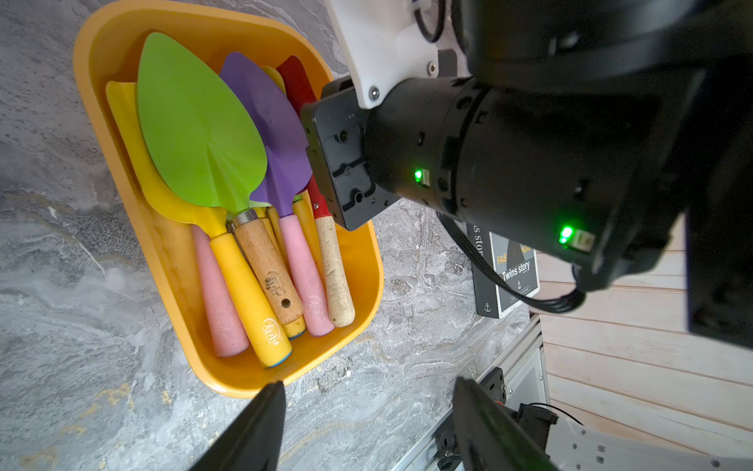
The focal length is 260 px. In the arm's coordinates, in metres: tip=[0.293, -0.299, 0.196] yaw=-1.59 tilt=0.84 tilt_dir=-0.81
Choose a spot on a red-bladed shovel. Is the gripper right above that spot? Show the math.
Red-bladed shovel: at (334, 265)
Going straight down, the gripper lands at: (261, 325)
Offset right in the picture ≈ 0.056 m
Offset up in the picture ≈ 0.041 m
Picture right, in the arm's axes = (cos(yaw), sin(yaw)) = (cos(-1.59), sin(-1.59)) = (-0.019, -1.000)
Picture up, in the arm's axes = (-sin(yaw), cos(yaw)) = (1.000, -0.019)
Move = offset right * picture right + offset up * picture up = 0.056 * (-0.019, -1.000) + 0.041 * (1.000, -0.019) = (0.040, -0.057) m
New position = tip + move = (0.293, -0.299) + (0.040, -0.057) = (0.333, -0.356) m
Distance to move = sqrt(0.040^2 + (-0.057)^2) = 0.070 m
Lined up (within 0.02 m)? 0.070 >= 0.02, so no
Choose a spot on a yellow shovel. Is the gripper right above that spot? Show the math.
Yellow shovel: at (244, 293)
Going straight down, the gripper lands at: (261, 325)
Offset right in the picture ≈ -0.012 m
Offset up in the picture ≈ 0.024 m
Picture right, in the arm's axes = (cos(yaw), sin(yaw)) = (cos(-1.59), sin(-1.59)) = (-0.019, -1.000)
Picture up, in the arm's axes = (-sin(yaw), cos(yaw)) = (1.000, -0.019)
Move = offset right * picture right + offset up * picture up = -0.012 * (-0.019, -1.000) + 0.024 * (1.000, -0.019) = (0.024, 0.012) m
New position = tip + move = (0.293, -0.299) + (0.024, 0.012) = (0.317, -0.287) m
Distance to move = sqrt(0.024^2 + 0.012^2) = 0.027 m
Lined up (within 0.02 m)? 0.027 >= 0.02, so no
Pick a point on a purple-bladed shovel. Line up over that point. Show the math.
Purple-bladed shovel: at (277, 134)
Going straight down, the gripper lands at: (261, 325)
Offset right in the picture ≈ 0.004 m
Offset up in the picture ≈ 0.135 m
Picture right, in the arm's axes = (cos(yaw), sin(yaw)) = (cos(-1.59), sin(-1.59)) = (-0.019, -1.000)
Picture up, in the arm's axes = (-sin(yaw), cos(yaw)) = (1.000, -0.019)
Move = offset right * picture right + offset up * picture up = 0.004 * (-0.019, -1.000) + 0.135 * (1.000, -0.019) = (0.135, -0.007) m
New position = tip + move = (0.293, -0.299) + (0.135, -0.007) = (0.428, -0.306) m
Distance to move = sqrt(0.135^2 + (-0.007)^2) = 0.135 m
Lined up before moving (within 0.02 m)? 0.135 >= 0.02, so no
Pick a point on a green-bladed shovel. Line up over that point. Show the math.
Green-bladed shovel: at (199, 126)
Going straight down, the gripper lands at: (261, 325)
Offset right in the picture ≈ -0.045 m
Offset up in the picture ≈ 0.125 m
Picture right, in the arm's axes = (cos(yaw), sin(yaw)) = (cos(-1.59), sin(-1.59)) = (-0.019, -1.000)
Picture up, in the arm's axes = (-sin(yaw), cos(yaw)) = (1.000, -0.019)
Move = offset right * picture right + offset up * picture up = -0.045 * (-0.019, -1.000) + 0.125 * (1.000, -0.019) = (0.126, 0.043) m
New position = tip + move = (0.293, -0.299) + (0.126, 0.043) = (0.419, -0.256) m
Distance to move = sqrt(0.126^2 + 0.043^2) = 0.133 m
Lined up before moving (within 0.02 m)? 0.133 >= 0.02, so no
